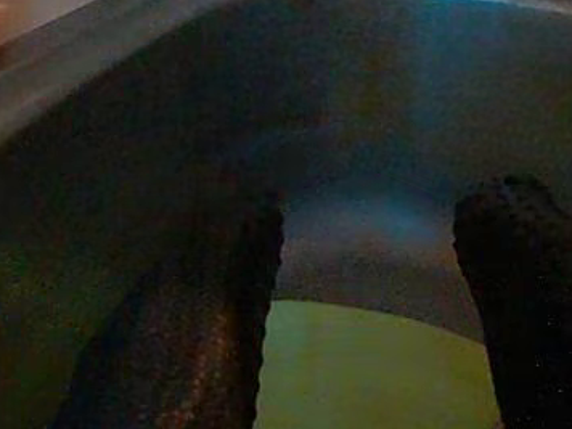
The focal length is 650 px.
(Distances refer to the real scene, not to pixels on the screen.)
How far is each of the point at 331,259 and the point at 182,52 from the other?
0.163 meters

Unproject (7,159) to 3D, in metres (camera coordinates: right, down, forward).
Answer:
(-0.082, -0.016, 0.194)

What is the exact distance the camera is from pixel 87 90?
0.742 ft

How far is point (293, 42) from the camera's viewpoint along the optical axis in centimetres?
33.1

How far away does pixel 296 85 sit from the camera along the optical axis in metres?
0.342

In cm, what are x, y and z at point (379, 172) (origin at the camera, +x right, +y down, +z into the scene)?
(5.7, -2.5, 38.4)

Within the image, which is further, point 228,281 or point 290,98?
point 290,98

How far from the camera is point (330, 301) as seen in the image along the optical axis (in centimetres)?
36.7

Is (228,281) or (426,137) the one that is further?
(426,137)

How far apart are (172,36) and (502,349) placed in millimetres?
224

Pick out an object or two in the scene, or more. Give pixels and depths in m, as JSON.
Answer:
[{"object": "sink", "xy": [55, 84], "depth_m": 0.218}]

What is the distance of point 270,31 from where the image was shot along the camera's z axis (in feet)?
1.055

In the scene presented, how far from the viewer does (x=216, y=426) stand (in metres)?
0.064

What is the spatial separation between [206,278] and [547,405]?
0.040 meters

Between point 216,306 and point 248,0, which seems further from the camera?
point 248,0

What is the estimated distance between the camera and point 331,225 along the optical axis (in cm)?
38.9

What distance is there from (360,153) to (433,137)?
43 millimetres

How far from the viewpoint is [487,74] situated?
0.345 meters
